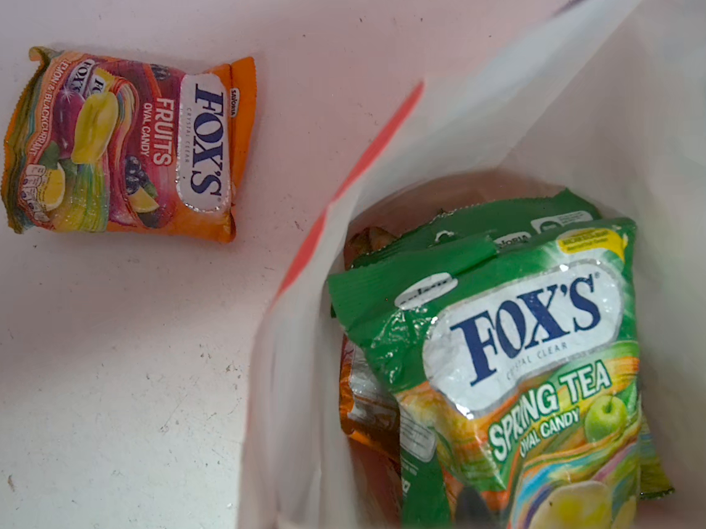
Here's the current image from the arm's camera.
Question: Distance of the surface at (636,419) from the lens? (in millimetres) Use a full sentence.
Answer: The estimated depth of the surface at (636,419) from the camera is 161 mm.

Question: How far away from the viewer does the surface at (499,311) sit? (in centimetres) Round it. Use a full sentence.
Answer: The z-distance from the camera to the surface at (499,311) is 14 cm.

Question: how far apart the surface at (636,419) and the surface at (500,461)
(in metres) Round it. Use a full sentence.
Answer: The distance from the surface at (636,419) to the surface at (500,461) is 0.07 m.

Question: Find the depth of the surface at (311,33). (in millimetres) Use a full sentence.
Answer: The depth of the surface at (311,33) is 365 mm.

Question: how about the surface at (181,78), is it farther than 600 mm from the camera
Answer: No.

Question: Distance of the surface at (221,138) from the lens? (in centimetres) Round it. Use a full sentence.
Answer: The camera sees the surface at (221,138) at a depth of 31 cm.

